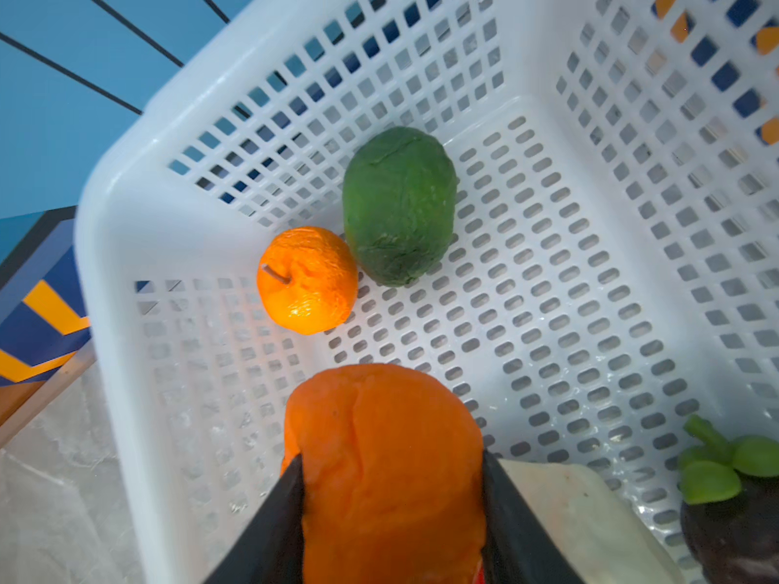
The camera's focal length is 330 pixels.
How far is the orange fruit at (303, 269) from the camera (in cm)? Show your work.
Physical size: about 5.7 cm
Opposite edges: (290, 230), (325, 330)
Size in the image = sqrt((325 - 290)^2 + (330 - 230)^2) = 106 px
Depth = focal length * physical size / size in the image = 330 * 5.7 / 106 = 17.7 cm
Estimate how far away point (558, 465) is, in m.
0.166
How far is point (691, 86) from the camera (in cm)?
11.4
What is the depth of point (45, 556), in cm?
30.2
